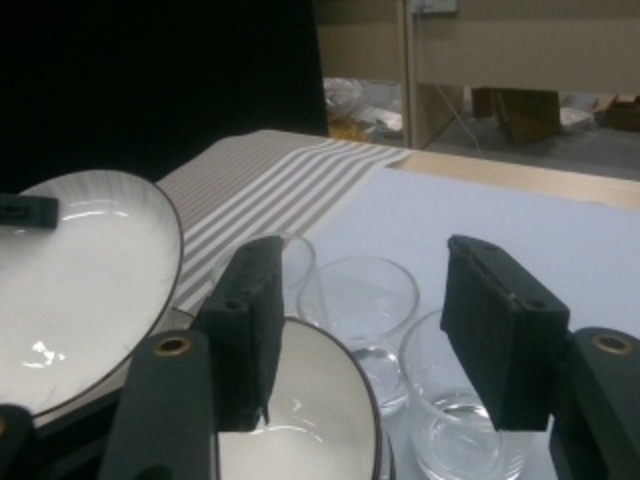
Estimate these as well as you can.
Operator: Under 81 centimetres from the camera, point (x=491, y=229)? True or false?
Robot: true
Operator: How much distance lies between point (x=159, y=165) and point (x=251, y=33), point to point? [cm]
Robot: That's roughly 46.6 centimetres.
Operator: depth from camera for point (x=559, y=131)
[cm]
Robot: 191.4 centimetres or so.
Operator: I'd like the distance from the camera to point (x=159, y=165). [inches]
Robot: I'd estimate 42.7 inches.
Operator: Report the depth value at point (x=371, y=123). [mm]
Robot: 2198 millimetres, roughly.
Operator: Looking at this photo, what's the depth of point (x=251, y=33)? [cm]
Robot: About 122.1 centimetres from the camera.
